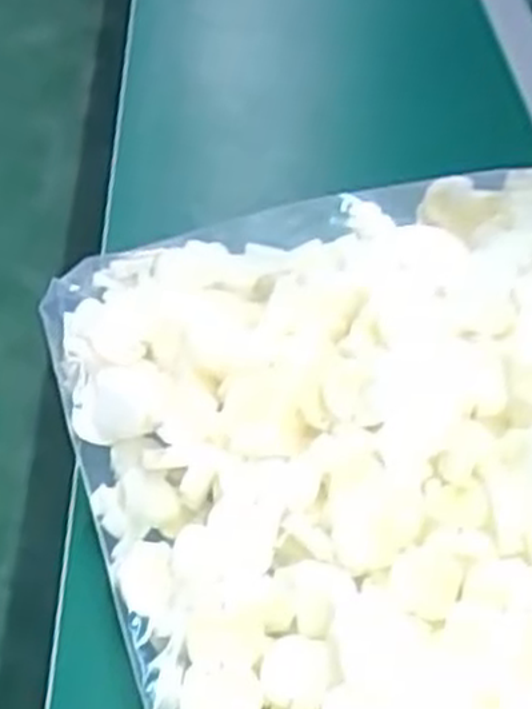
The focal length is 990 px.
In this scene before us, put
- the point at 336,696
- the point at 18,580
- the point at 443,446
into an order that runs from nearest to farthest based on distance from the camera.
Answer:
the point at 336,696, the point at 443,446, the point at 18,580

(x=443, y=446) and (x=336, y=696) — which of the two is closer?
(x=336, y=696)

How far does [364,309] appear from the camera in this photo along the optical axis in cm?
42.4

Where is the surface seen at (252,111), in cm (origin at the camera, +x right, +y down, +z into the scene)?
(-1.0, -16.2, 70.8)

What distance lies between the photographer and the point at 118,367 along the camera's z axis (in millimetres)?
449

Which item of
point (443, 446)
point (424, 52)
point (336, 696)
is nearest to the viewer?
point (336, 696)

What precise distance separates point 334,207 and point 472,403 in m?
0.130

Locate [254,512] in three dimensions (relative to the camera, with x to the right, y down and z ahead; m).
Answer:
(-0.005, 0.064, 0.399)

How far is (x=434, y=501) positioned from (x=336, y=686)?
0.341ft

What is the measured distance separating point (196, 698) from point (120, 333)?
0.187 metres

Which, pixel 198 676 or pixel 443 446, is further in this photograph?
pixel 443 446

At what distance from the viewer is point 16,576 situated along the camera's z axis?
1296 millimetres

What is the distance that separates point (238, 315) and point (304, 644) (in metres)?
0.172

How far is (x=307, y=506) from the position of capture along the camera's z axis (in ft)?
1.306

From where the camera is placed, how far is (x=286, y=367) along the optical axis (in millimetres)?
425

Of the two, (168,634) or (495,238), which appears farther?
(495,238)

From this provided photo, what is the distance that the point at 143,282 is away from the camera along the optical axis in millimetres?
488

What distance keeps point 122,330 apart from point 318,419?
108 millimetres

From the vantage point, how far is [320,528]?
0.394 m

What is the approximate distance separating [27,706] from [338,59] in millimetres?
800

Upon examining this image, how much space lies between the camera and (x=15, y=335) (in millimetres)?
1682

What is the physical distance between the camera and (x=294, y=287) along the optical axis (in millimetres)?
457

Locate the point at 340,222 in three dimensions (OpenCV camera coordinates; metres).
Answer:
(0.035, -0.061, 0.483)
